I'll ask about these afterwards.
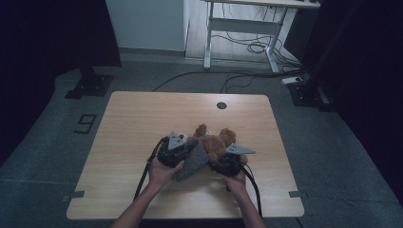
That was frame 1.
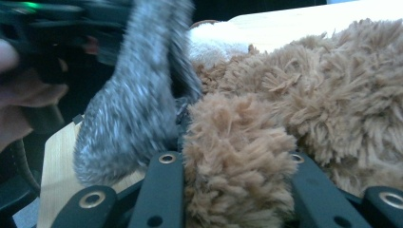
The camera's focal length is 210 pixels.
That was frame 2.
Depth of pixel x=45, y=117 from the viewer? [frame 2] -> 6.7 inches.
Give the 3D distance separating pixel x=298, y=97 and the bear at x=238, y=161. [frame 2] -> 1.5 inches.
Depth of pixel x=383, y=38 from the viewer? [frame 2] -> 3.1 inches.
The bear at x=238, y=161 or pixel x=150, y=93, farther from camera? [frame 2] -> Pixel x=150, y=93.
